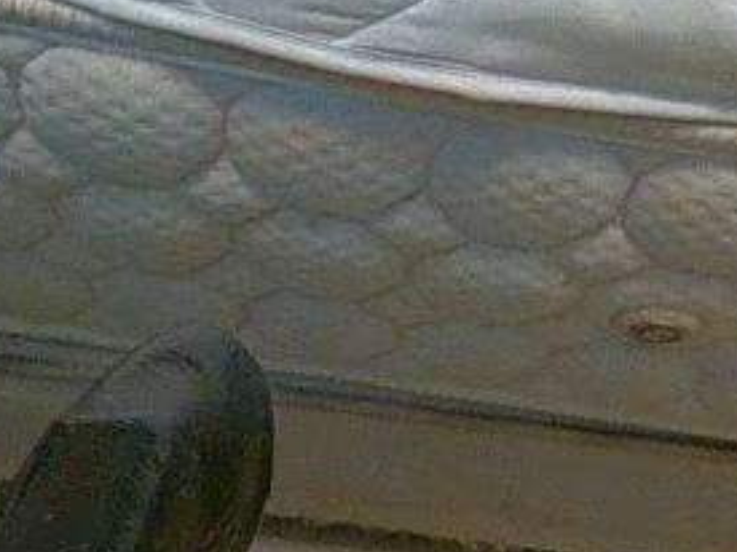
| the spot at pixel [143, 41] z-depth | 324 millimetres |
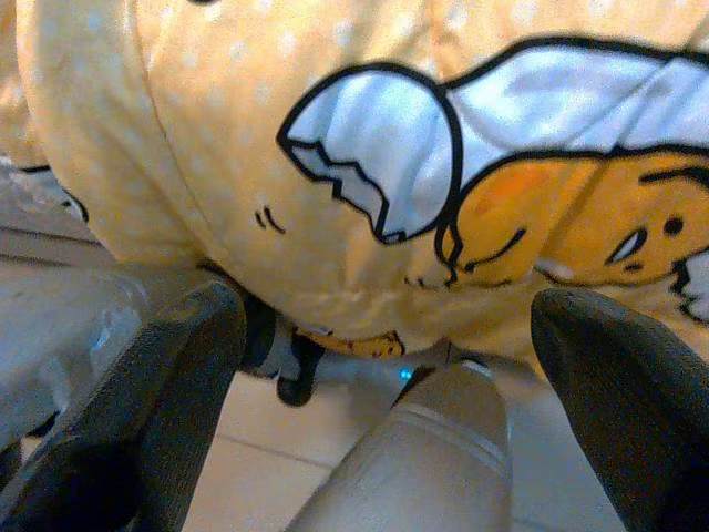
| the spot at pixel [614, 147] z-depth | 189 millimetres |
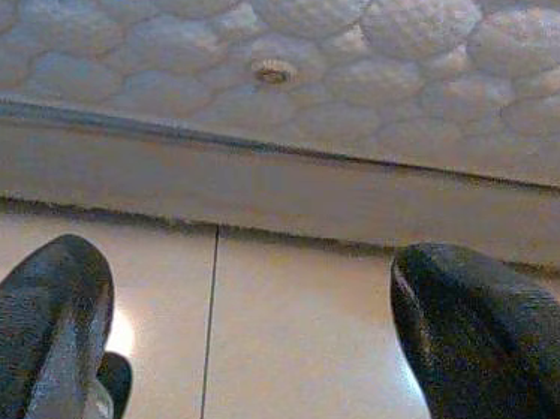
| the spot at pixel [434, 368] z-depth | 90 millimetres |
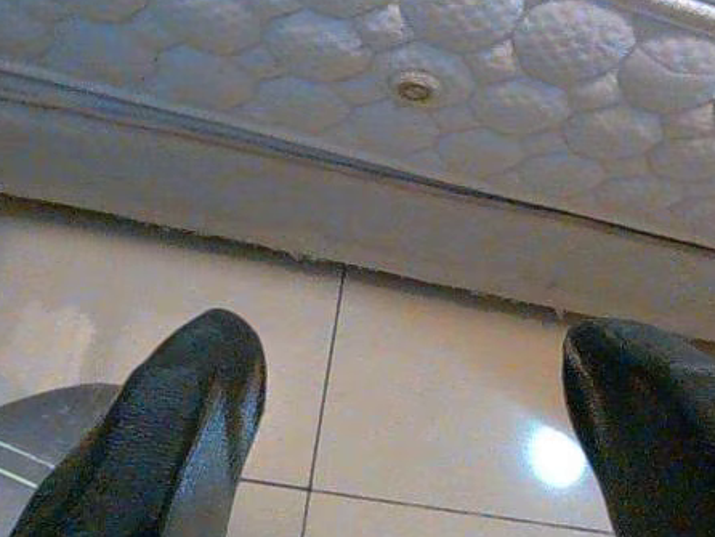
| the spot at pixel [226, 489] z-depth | 84 millimetres |
